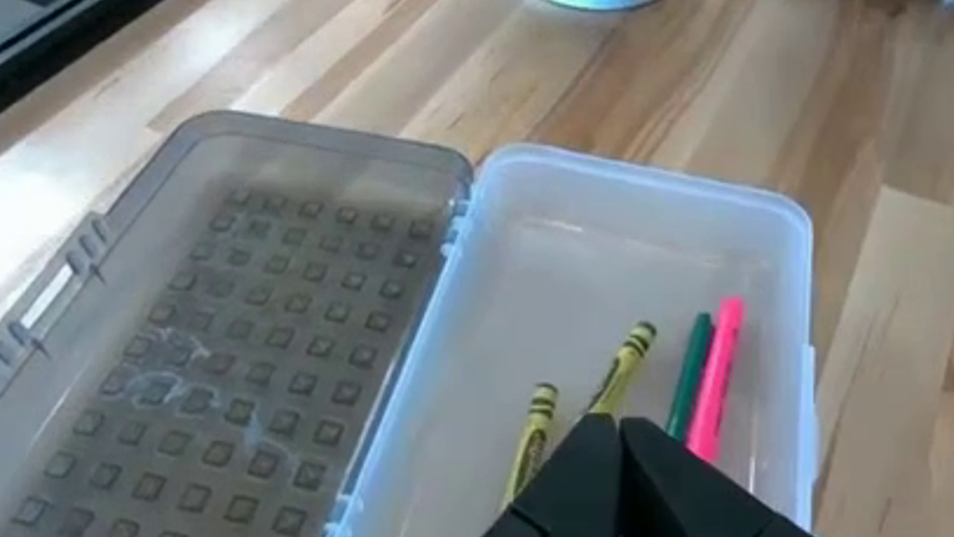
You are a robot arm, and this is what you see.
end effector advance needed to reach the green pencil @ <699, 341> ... 0.18 m
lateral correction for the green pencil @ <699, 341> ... Right by 0.04 m
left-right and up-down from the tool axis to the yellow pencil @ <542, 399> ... Left by 0.02 m / down by 0.06 m
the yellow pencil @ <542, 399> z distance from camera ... 0.28 m
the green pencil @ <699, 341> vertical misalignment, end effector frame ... Down by 0.05 m
